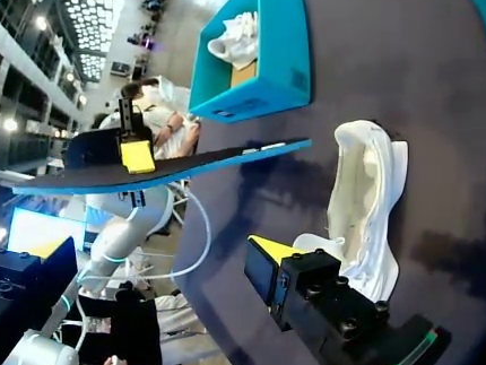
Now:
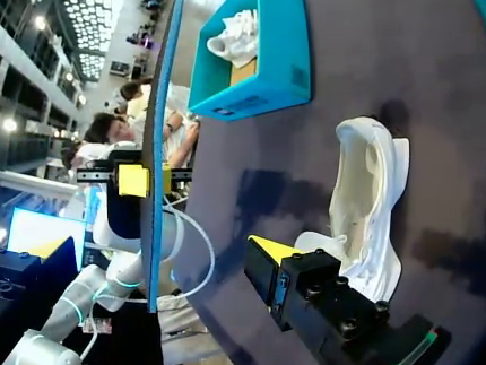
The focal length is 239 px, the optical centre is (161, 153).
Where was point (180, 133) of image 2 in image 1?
[180, 134]
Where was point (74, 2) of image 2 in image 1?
[74, 3]
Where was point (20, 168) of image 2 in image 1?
[21, 168]
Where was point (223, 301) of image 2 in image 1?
[222, 301]
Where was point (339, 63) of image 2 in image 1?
[339, 66]
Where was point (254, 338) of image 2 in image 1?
[254, 338]
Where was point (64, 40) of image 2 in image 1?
[65, 40]
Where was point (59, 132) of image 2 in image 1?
[59, 132]
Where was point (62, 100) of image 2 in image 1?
[63, 100]
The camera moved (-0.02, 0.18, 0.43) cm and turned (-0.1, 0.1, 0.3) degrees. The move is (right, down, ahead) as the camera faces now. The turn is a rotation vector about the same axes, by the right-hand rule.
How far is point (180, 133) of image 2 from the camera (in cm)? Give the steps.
Match in image 1: (180, 134)
Lens distortion: small
Corrected for the turn = (180, 134) rotated by (0.1, -0.1, -0.3) degrees = (179, 133)
Disparity in x = 179 - 180 = -1 px, too small to triangulate
Estimated depth ≈ 160.4 cm
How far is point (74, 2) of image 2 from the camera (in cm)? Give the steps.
Match in image 1: (74, 3)
Lens distortion: too large to triangulate
Estimated depth ≈ 640.0 cm
